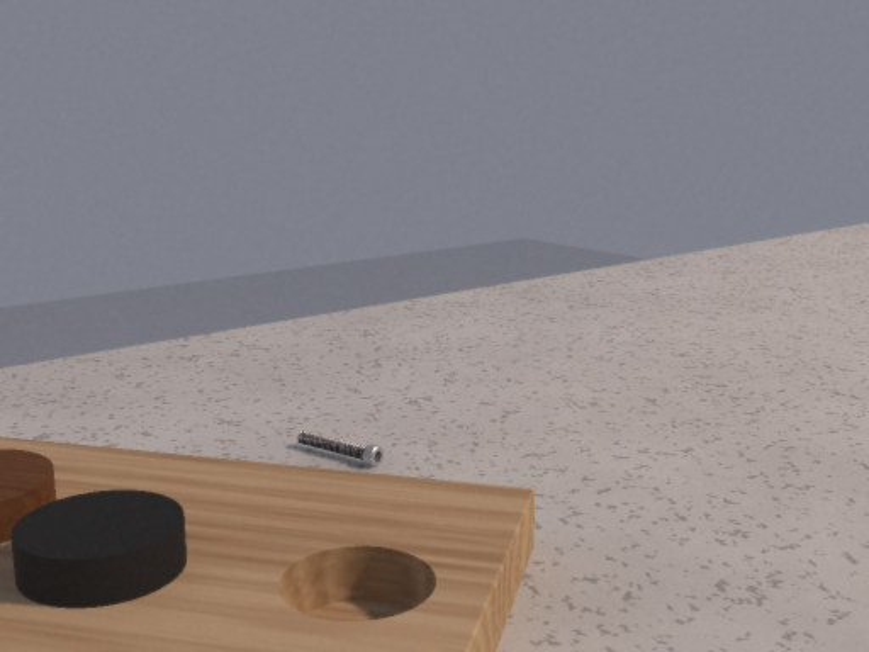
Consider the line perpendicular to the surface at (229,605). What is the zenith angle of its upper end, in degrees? 0 deg.
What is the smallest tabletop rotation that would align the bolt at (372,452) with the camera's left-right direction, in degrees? 35 deg.
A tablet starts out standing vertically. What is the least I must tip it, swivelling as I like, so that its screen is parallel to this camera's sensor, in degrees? 14 deg.
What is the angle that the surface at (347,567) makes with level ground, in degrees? 90 deg.
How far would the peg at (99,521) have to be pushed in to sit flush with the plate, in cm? 1 centimetre.
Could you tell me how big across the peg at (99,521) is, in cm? 3 centimetres.
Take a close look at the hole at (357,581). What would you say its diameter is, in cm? 3 centimetres.
